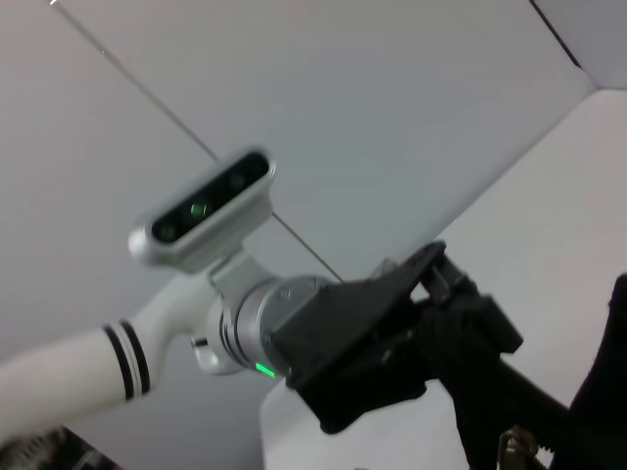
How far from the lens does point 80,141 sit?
686 mm

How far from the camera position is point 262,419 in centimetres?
74.6

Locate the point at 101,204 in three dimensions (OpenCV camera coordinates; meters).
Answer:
(-0.260, -0.038, 0.709)

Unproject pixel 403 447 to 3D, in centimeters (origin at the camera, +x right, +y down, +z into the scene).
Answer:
(7.2, 18.5, 52.2)

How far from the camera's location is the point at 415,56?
2.361 ft

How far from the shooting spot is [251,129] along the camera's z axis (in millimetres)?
715

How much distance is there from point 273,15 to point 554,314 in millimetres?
443

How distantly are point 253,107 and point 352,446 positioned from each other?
396 mm

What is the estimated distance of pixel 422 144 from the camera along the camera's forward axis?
2.467 feet

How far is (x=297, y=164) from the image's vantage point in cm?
73.6

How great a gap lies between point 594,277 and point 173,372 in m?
0.528

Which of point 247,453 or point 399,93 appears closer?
point 399,93

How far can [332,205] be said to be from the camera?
758mm

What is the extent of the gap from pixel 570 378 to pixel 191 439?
1.784 feet

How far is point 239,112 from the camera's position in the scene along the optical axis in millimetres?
706

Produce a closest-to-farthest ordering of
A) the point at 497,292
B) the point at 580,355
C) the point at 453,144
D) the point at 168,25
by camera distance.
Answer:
the point at 580,355, the point at 497,292, the point at 168,25, the point at 453,144

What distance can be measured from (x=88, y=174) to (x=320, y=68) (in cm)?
30.0

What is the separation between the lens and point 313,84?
0.711m

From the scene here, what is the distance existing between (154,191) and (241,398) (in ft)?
1.002

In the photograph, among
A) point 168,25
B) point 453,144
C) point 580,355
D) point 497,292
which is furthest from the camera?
point 453,144

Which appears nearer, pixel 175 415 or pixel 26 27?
pixel 26 27

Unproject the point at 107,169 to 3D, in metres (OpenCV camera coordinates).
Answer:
(-0.250, -0.078, 0.700)
